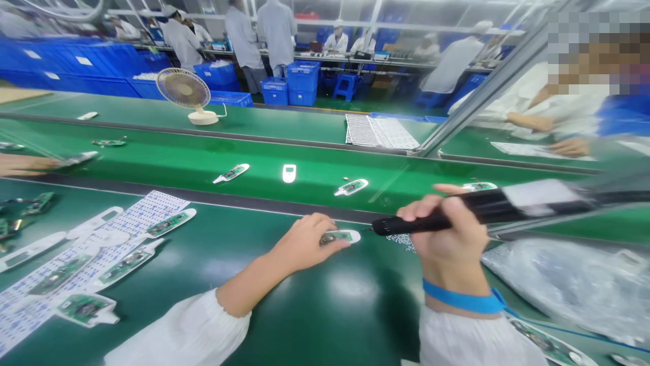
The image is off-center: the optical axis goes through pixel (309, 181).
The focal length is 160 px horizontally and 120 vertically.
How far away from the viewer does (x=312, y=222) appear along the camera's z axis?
28.9cm

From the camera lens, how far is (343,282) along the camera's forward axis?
0.567m

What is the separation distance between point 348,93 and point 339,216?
3.671m

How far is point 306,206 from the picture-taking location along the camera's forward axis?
1.289 feet

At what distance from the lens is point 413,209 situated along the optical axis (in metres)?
0.207

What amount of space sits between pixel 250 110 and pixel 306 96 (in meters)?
1.371

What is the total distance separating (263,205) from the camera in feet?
1.258

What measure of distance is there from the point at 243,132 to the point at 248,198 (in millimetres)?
511

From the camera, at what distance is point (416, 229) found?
0.216 m

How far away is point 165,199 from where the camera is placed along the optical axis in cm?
38.9

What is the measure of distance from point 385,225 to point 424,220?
0.056 metres

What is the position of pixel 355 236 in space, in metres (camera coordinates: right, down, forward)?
(0.096, 0.151, 0.325)

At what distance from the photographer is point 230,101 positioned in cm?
183.8

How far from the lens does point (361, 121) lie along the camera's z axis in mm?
730

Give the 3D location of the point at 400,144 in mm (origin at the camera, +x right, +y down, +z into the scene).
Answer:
(356, -186, 606)

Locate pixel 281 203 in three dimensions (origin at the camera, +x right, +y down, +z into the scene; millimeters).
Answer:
(-68, 73, 391)
